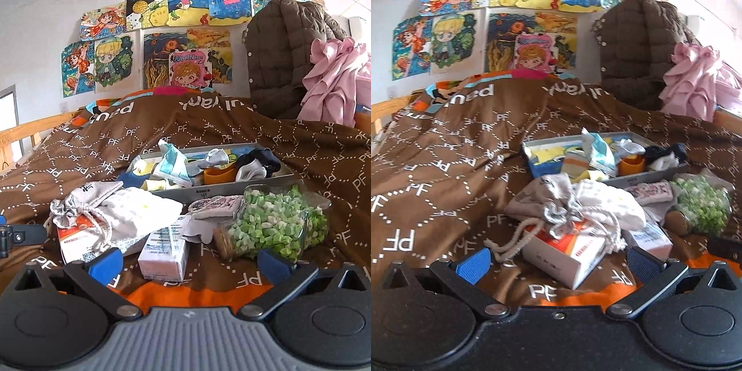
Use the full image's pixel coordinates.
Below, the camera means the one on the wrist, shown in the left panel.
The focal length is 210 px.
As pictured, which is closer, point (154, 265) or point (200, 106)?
point (154, 265)

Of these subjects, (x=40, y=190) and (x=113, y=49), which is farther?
(x=113, y=49)

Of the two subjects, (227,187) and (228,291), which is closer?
(228,291)

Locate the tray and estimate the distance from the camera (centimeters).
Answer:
(215, 189), 37.9 centimeters

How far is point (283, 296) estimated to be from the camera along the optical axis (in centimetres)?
5.9

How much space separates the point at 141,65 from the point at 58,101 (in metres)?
0.625

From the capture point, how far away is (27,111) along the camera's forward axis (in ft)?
3.916

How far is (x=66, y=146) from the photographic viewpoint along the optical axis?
0.572m

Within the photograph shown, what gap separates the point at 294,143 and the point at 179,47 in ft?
3.092

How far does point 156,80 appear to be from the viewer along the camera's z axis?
115.4 centimetres

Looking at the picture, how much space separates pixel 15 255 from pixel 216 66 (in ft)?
4.204

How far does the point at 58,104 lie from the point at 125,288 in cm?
142.6

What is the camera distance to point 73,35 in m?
1.002

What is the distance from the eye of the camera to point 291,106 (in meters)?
0.724

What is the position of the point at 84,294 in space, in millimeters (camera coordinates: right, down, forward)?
(-37, 39, 63)

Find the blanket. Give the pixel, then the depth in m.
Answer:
(78, 159), 0.555 m

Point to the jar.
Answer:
[278,225]

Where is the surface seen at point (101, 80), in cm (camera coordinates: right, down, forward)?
(-52.9, -66.7, 114.4)

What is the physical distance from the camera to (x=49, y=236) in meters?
0.278

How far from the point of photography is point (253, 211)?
288 millimetres
